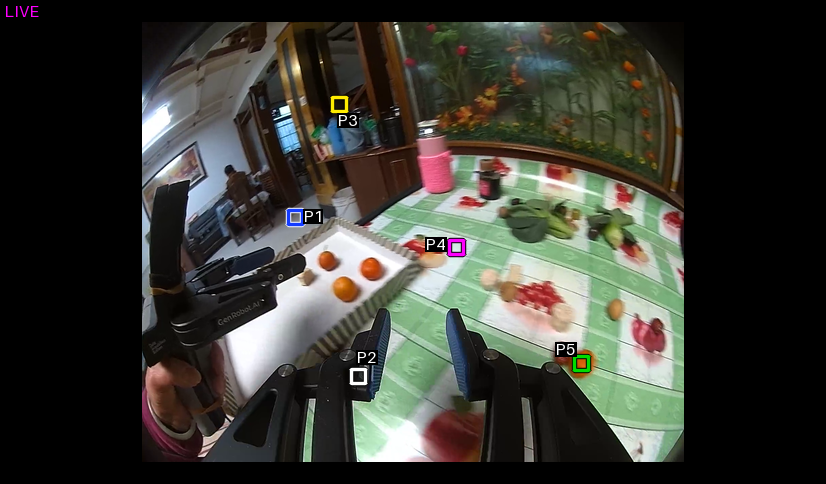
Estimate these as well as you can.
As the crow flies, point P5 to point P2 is 8.0 inches.
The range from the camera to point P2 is 2.8 inches.
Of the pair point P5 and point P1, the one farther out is point P1.
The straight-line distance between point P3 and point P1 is 70.2 inches.
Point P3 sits 62.9 inches from the camera.
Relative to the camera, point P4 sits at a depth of 13.2 inches.
